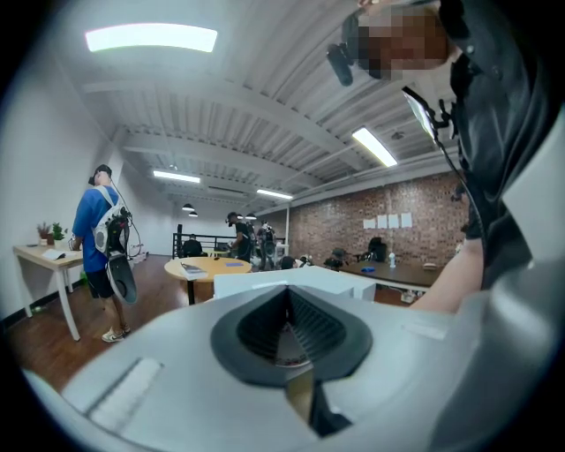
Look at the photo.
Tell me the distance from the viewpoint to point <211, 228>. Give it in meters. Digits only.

4.89

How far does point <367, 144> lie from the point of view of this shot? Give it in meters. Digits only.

1.42

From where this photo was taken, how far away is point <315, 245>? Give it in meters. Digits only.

4.24

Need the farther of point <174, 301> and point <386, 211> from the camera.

point <386, 211>

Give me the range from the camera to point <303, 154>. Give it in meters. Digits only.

2.82

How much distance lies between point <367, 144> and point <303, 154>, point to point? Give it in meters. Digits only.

1.62

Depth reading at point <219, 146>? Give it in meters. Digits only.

2.45

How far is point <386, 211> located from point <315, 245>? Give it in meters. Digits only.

2.34

